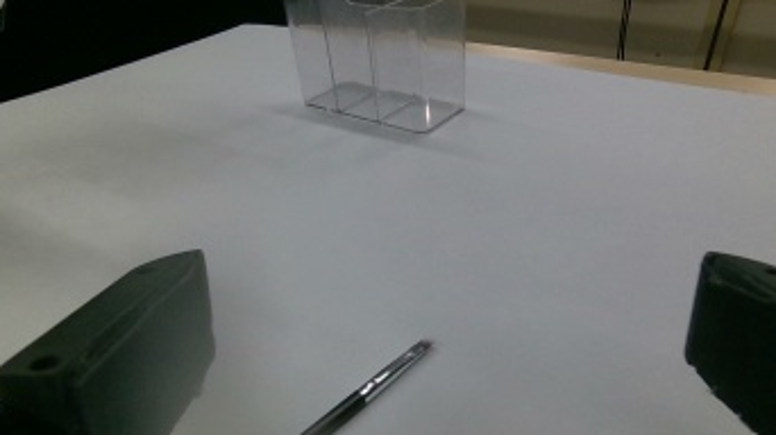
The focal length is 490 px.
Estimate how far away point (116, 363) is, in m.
0.061
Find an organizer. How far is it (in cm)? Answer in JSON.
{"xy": [382, 50], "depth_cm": 33.0}
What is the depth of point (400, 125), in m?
0.358
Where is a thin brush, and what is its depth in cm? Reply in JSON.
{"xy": [321, 429], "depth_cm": 17.1}
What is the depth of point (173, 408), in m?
0.073
